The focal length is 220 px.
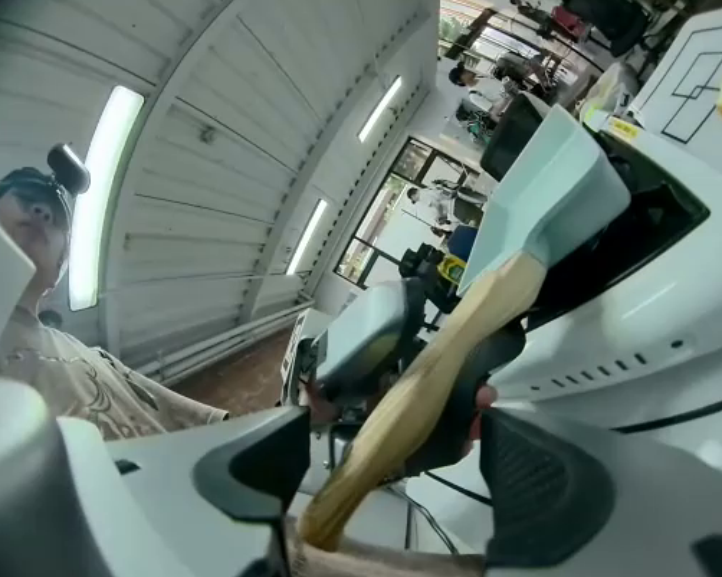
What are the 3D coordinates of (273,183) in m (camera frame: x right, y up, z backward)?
(-1.045, 1.240, -2.412)

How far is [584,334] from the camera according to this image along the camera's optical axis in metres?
0.090

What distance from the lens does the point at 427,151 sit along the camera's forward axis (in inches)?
142.09

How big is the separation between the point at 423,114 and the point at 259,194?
3.435 m

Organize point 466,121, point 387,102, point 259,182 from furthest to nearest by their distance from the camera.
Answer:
point 466,121, point 387,102, point 259,182

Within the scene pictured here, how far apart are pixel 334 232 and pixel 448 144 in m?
2.705

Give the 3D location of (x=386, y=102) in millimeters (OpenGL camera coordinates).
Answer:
(277, 2604, -2533)

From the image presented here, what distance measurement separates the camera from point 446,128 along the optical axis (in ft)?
10.786

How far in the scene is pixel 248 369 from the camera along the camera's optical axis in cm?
262.5

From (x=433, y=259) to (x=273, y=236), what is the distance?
2.121 metres

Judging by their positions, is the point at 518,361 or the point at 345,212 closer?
the point at 518,361

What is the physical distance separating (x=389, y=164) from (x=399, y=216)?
103.2cm

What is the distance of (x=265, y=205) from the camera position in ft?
8.221

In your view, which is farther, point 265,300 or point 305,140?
point 265,300

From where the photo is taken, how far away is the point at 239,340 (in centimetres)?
270.9

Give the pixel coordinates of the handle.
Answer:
(426, 383)

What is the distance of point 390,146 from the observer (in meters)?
3.724

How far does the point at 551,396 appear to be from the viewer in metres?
0.128
